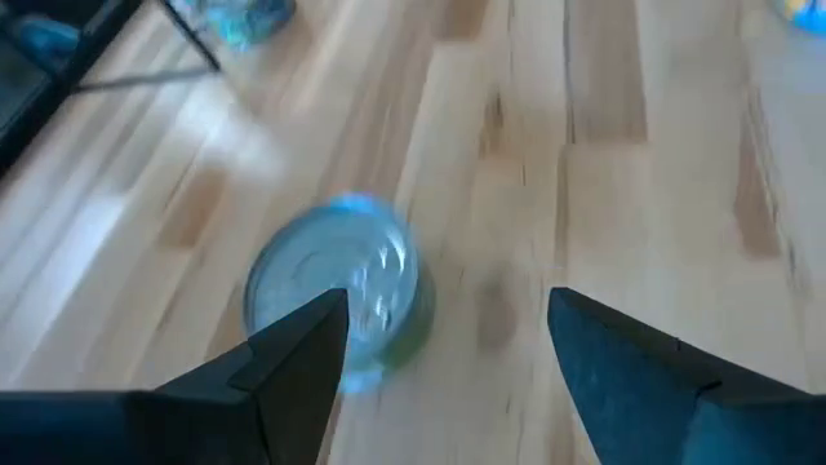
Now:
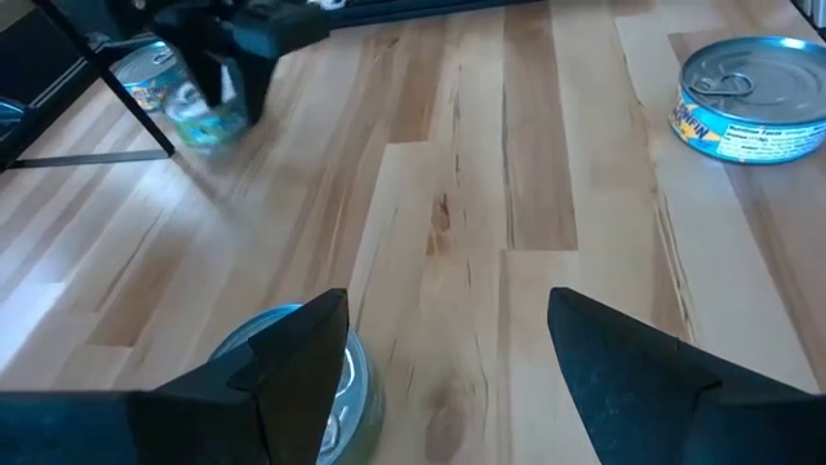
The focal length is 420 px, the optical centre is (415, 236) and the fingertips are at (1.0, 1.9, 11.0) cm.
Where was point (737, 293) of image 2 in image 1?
out of view
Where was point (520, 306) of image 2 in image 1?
[580, 206]
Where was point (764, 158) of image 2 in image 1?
out of view
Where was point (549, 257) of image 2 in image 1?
[614, 151]
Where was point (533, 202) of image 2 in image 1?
[598, 95]
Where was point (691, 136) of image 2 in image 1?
[797, 12]
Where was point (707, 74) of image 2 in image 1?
out of view
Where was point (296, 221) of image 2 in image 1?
[343, 125]
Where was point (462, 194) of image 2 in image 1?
[517, 93]
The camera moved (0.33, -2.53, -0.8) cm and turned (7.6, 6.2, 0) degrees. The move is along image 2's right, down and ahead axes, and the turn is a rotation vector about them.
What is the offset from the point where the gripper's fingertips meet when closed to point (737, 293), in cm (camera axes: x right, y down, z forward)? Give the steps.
In image 1: out of view, so can't triangulate
Depth ≈ 20.3 cm
Right of the camera ≈ 15.8 cm
Down from the camera ≈ 2.8 cm
Offset = (right, down, depth) - fingertips = (15.8, 2.8, 20.3) - (1.0, 1.9, 11.0) = (14.8, 0.9, 9.3) cm
Is that point where the fingertips would close? no
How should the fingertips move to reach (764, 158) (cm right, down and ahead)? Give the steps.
In image 1: out of view, so can't triangulate
Depth ≈ 24.0 cm
Right of the camera ≈ 20.3 cm
Down from the camera ≈ -4.5 cm
Offset = (right, down, depth) - fingertips = (20.3, -4.5, 24.0) - (1.0, 1.9, 11.0) = (19.3, -6.4, 13.0) cm
Is that point where the fingertips would close? no
